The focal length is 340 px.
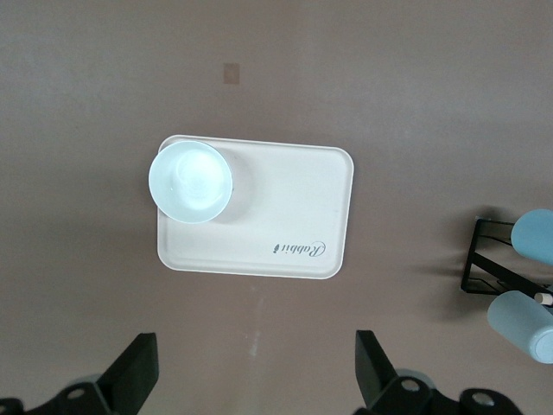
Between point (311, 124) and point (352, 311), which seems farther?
point (352, 311)

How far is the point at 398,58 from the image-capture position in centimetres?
50.7

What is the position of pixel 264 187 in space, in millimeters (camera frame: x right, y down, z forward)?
(-23, -39, 540)

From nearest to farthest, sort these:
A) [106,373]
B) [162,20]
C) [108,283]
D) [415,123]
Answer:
1. [106,373]
2. [162,20]
3. [415,123]
4. [108,283]

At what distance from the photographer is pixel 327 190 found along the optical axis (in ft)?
1.78

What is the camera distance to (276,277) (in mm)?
573

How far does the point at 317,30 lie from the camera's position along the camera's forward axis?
1.627 ft

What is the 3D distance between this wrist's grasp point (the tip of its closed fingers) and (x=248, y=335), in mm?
460

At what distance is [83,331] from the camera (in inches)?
22.90

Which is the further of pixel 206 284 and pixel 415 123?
pixel 206 284

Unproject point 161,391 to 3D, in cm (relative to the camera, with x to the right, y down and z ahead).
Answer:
(-21.7, 33.1, 61.1)

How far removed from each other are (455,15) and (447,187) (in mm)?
260

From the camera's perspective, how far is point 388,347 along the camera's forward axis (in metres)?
0.61

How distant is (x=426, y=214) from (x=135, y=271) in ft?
1.64

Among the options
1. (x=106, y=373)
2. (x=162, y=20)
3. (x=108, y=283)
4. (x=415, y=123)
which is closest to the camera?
(x=106, y=373)

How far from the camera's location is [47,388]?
0.60 metres

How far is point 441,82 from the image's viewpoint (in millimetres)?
517

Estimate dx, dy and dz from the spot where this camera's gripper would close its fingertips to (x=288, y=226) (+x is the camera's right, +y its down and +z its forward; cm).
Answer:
(2.5, -3.8, 39.0)

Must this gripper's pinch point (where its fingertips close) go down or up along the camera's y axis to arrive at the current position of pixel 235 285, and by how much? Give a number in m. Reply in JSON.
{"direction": "down", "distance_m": 0.065}

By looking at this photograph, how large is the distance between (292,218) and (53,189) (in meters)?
0.39

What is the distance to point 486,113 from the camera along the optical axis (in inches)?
20.83

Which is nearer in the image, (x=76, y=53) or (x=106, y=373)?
(x=106, y=373)

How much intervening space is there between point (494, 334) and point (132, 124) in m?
0.72

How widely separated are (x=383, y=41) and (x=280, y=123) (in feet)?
0.64

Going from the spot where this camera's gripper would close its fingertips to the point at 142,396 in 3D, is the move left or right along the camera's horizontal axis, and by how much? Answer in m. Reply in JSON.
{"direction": "left", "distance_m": 0.045}

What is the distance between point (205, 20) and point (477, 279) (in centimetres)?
61.2

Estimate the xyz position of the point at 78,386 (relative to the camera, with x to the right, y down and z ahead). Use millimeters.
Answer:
(-64, 56, 105)
